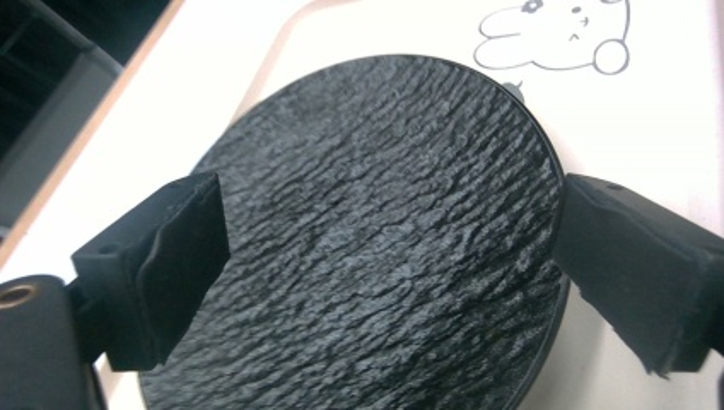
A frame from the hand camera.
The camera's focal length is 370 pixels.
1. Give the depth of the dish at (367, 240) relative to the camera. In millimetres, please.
~169mm
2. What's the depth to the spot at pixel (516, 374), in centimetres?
~11cm
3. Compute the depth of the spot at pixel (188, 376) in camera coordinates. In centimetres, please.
~17cm
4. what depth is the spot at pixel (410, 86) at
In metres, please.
~0.19m
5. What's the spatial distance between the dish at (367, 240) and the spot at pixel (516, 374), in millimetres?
~80mm
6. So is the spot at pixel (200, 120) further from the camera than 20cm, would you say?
Yep
